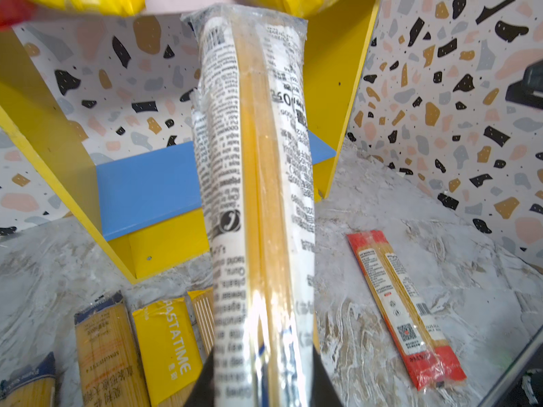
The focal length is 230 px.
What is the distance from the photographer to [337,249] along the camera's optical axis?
0.526 m

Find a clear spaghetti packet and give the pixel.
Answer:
(256, 176)

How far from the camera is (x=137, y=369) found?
34.2 cm

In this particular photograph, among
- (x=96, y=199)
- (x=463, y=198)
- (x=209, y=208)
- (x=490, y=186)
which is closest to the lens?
(x=209, y=208)

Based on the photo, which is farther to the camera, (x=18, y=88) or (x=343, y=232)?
(x=343, y=232)

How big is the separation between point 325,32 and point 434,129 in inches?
16.89

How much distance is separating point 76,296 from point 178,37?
0.546 m

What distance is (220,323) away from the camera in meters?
0.059

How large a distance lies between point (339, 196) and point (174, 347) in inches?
20.04

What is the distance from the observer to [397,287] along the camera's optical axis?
0.434m

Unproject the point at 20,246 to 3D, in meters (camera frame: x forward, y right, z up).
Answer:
(0.505, -0.570, -0.090)

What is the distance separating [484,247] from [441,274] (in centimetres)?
15.5

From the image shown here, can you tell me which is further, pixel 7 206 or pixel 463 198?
pixel 463 198

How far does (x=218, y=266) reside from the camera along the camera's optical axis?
68 mm

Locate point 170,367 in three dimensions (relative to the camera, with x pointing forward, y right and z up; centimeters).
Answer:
(33.5, -15.4, -23.4)

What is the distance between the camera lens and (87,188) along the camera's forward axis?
0.373 meters

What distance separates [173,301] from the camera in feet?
1.355

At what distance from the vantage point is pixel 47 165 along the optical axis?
26.6 centimetres
